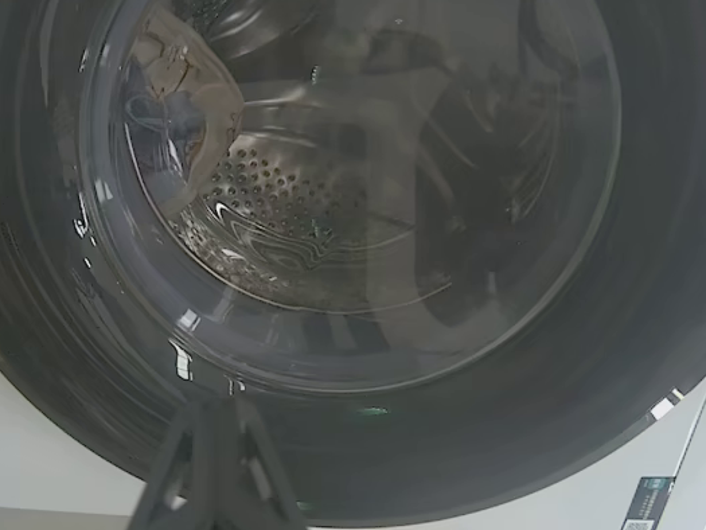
Estimate the real-world distance between the surface at [690, 132] and the surface at [617, 280].
1. 83 mm
2. 49 mm
Answer: 1
Tell me which of the surface at [346, 296] and the surface at [690, 132] sits nearer to the lens.
1. the surface at [690, 132]
2. the surface at [346, 296]
Answer: 1
Tell me how far into the scene the surface at [666, 167] sits, measured from the camera.
1. 147 mm
2. 227 mm
3. 349 mm
Answer: 3
Quick sanity check: the surface at [139, 362] more than 910 mm out from the camera?
1. Yes
2. No
Answer: 2
